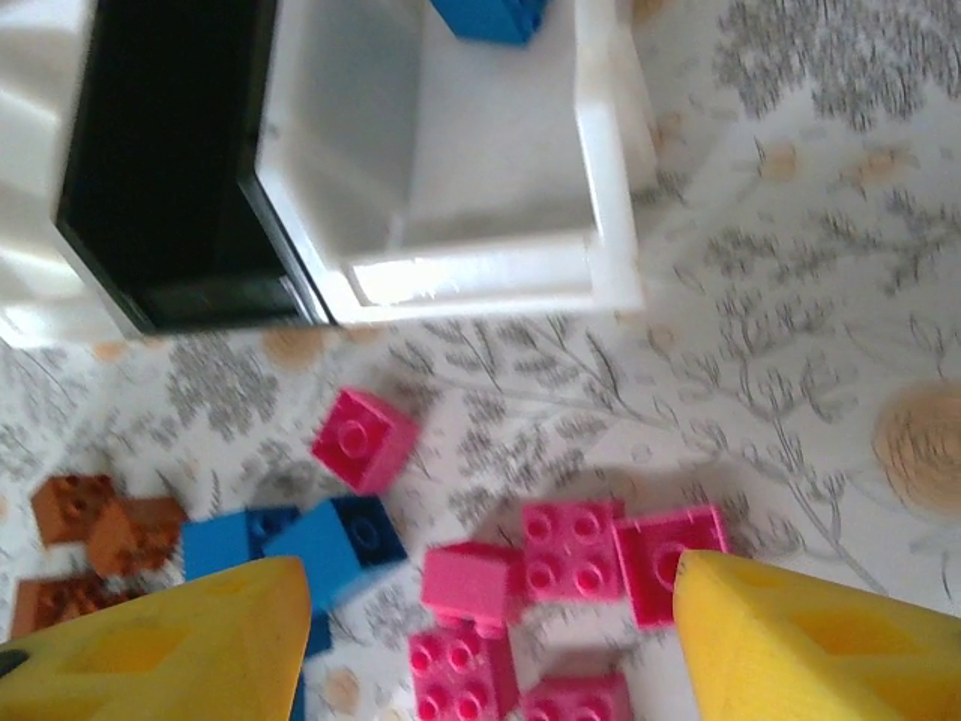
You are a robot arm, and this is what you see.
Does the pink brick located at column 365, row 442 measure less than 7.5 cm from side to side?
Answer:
yes
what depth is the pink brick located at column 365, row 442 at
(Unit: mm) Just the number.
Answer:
230
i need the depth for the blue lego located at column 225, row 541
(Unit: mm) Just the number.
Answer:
239
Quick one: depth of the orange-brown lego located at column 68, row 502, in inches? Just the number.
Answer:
11.6
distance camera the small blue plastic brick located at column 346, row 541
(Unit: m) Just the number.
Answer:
0.215
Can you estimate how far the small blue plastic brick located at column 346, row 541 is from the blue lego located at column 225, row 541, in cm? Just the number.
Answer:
6.1
